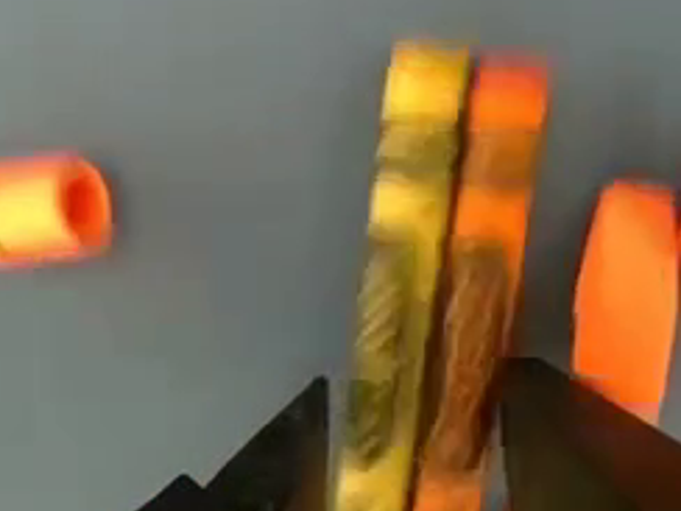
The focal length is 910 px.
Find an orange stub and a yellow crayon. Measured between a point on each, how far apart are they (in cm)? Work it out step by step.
Orange stub: at (18, 210), depth ≈ 10.0 cm
Yellow crayon: at (428, 68), depth ≈ 9.7 cm
Difference across the image ≈ 4.8 cm
Depth difference = 10.0 - 9.7 = 0.3 cm
Total distance = sqrt(difference across the image^2 + depth difference^2) = sqrt(4.8^2 + 0.3^2) = 4.8 cm
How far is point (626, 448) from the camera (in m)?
0.080
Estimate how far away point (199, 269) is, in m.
0.111
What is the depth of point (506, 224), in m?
0.097
